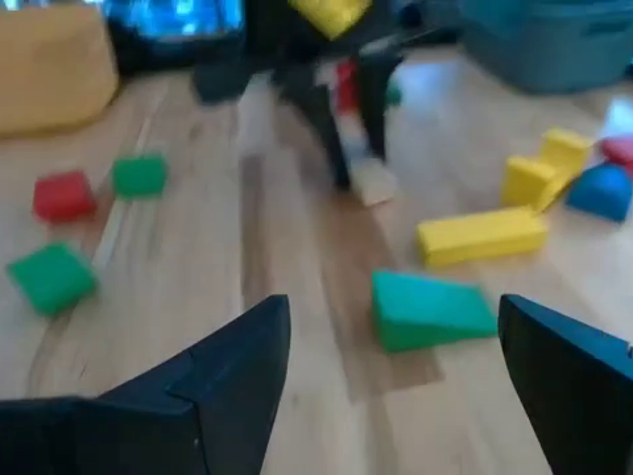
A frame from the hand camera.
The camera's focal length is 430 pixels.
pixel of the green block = [430, 310]
